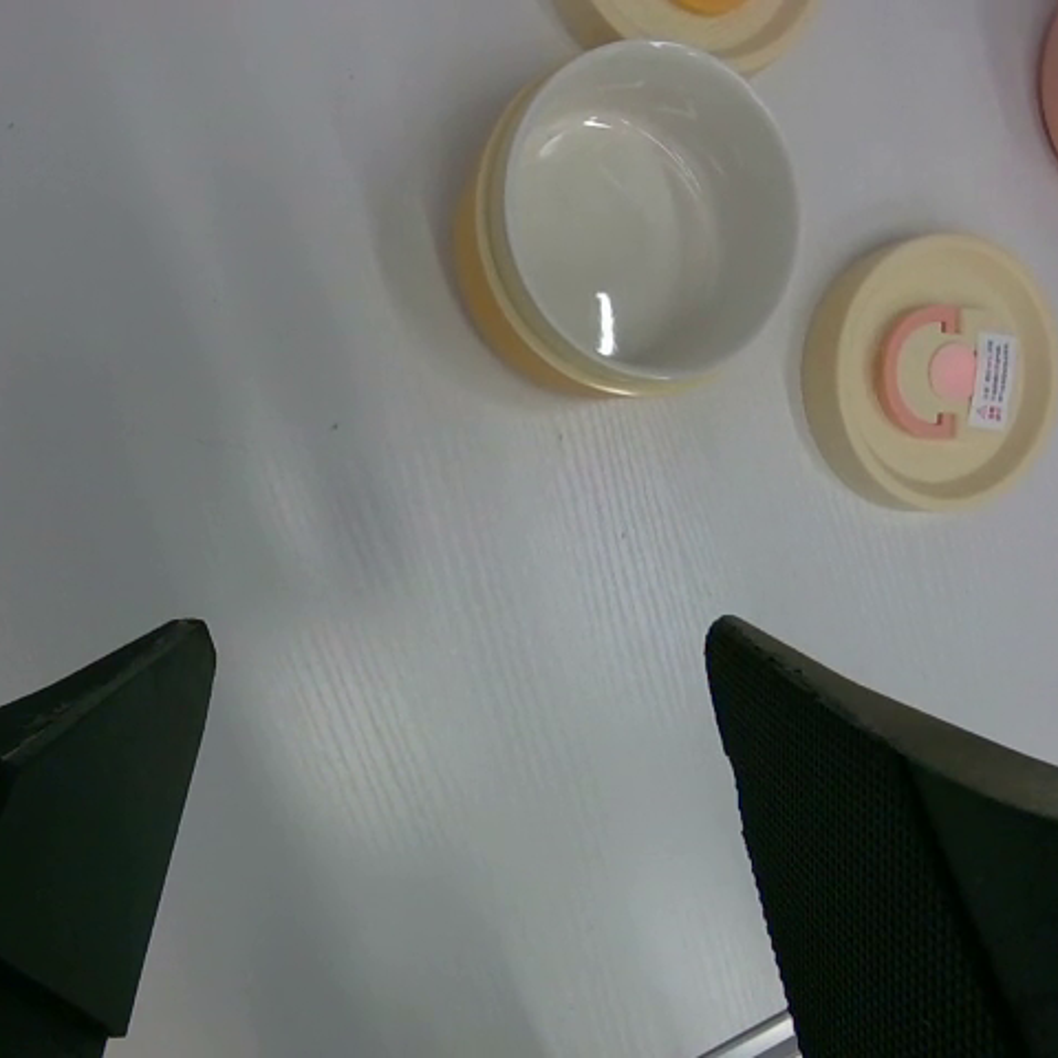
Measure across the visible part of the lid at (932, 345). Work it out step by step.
True size ≈ 11.2 cm
Edge pixels: (932, 236), (932, 510)
Size in the image = 510 − 236 = 274 px
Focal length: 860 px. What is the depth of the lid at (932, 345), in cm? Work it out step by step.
Distance = focal length × true size ÷ size in the image = 860 × 11.2 ÷ 274 = 35.2 cm
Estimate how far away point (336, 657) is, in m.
0.31
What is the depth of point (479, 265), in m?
0.28
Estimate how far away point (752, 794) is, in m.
0.13
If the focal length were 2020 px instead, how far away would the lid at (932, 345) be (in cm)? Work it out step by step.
Distance = focal length × true size ÷ size in the image = 2020 × 11.2 ÷ 274 = 82.6 cm
